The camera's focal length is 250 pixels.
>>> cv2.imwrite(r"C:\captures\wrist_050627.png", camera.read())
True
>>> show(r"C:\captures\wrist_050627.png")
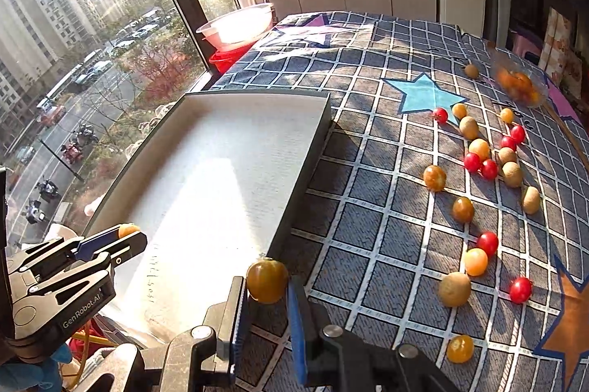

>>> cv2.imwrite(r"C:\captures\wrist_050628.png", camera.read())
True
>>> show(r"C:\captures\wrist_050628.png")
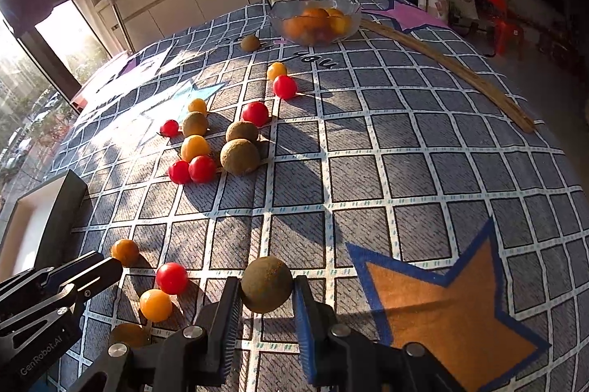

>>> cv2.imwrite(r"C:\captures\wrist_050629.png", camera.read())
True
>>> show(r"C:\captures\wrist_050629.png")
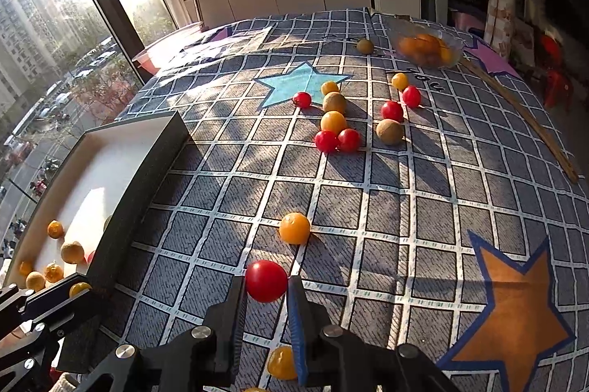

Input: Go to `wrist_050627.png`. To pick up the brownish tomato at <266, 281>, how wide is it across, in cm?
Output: 1.9 cm
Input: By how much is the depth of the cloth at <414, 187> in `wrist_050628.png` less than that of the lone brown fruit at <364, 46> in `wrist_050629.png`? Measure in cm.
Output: 14.5 cm
